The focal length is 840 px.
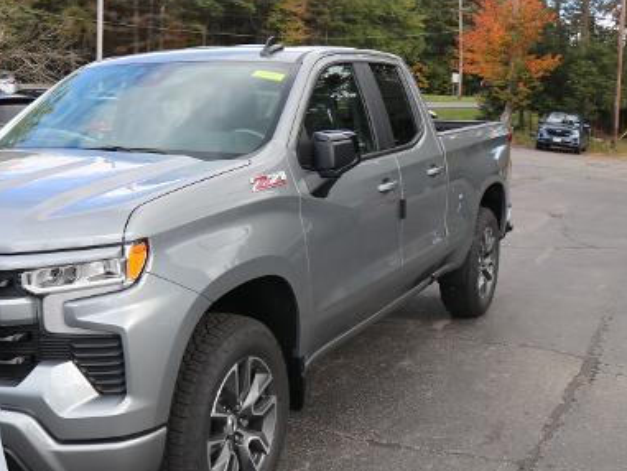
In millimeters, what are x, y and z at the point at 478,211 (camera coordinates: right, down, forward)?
(1213, -175, 6295)

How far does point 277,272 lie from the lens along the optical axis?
11.3ft

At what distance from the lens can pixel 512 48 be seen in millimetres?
42245

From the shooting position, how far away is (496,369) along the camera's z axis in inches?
217

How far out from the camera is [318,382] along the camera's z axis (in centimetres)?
516

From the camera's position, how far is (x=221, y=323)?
317cm

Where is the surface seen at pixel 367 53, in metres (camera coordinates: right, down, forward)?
(0.32, -1.07, 5.03)

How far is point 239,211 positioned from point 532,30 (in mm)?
40552

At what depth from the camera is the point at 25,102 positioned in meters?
13.4

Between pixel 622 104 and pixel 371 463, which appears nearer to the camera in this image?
pixel 371 463

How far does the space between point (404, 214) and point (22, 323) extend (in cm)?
260

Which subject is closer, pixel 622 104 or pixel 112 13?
pixel 622 104

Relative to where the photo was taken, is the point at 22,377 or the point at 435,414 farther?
the point at 435,414

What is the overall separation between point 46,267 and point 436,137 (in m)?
3.34

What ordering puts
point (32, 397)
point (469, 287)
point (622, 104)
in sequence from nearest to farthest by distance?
point (32, 397), point (469, 287), point (622, 104)

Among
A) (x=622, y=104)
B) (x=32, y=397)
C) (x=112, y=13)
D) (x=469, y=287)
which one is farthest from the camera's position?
(x=112, y=13)

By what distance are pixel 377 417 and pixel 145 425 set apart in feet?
7.00

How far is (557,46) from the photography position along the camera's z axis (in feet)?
150

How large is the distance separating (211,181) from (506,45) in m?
41.3

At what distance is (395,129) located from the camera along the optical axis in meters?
4.97

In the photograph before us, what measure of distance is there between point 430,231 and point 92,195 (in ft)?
8.92

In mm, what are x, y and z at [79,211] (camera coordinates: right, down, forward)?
(-779, -79, 2780)

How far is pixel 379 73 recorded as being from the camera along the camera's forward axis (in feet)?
16.6
